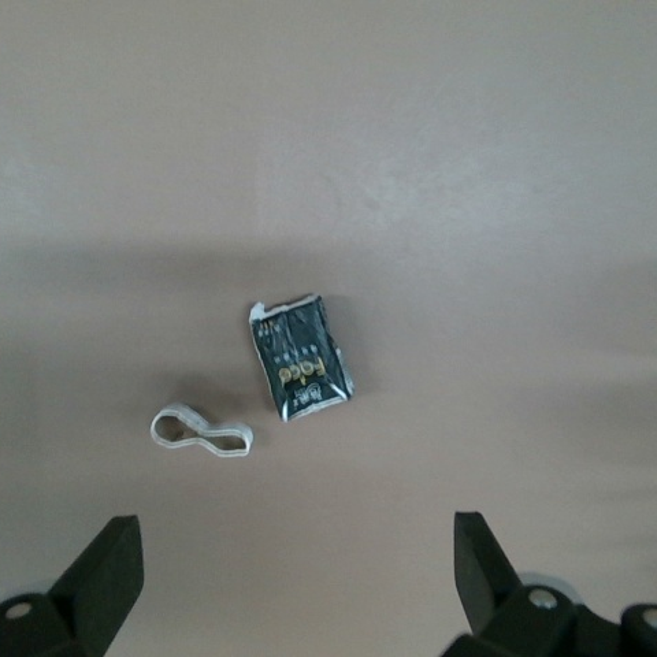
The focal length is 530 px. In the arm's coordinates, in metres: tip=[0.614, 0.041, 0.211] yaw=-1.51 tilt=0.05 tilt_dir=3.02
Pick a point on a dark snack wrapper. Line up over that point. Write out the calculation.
Dark snack wrapper: pixel (304, 366)
Where the gripper would land: (316, 375)
Gap right in the picture ~ -0.008 m
Gap up in the picture ~ 0.006 m
Picture right, in the arm's axes = (cos(yaw), sin(yaw)) = (cos(-1.51), sin(-1.51)) = (0.061, -0.998)
Picture up, in the arm's axes = (-sin(yaw), cos(yaw)) = (0.998, 0.061)
Move = gap right * picture right + gap up * picture up = -0.008 * (0.061, -0.998) + 0.006 * (0.998, 0.061) = (0.006, 0.008) m
Target = tip + move = (0.614, 0.041) + (0.006, 0.008) = (0.620, 0.049) m
Length of the move = sqrt(0.006**2 + 0.008**2) = 0.010 m
Lined up already (within 0.02 m)? 0.010 < 0.02, so yes
